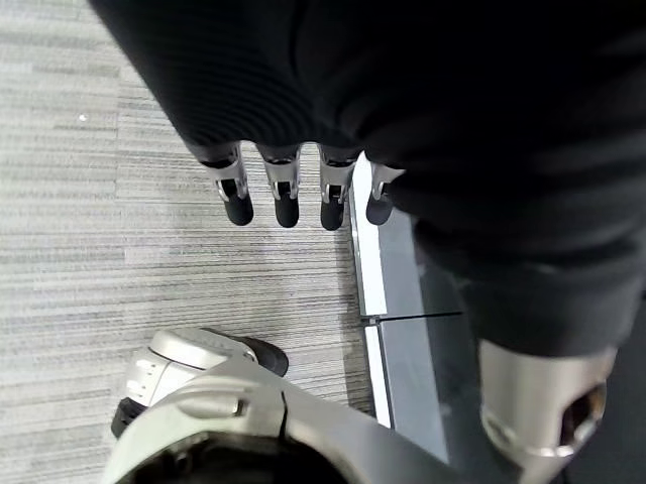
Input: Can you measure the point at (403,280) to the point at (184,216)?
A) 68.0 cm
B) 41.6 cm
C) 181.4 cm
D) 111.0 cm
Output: B
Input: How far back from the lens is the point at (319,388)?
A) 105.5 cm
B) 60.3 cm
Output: B
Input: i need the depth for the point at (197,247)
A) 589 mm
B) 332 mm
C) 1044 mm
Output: A
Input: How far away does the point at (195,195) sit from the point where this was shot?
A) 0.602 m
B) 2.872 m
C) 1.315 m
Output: A
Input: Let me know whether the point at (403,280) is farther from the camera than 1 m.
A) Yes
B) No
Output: B
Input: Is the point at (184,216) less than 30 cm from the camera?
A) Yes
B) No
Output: B
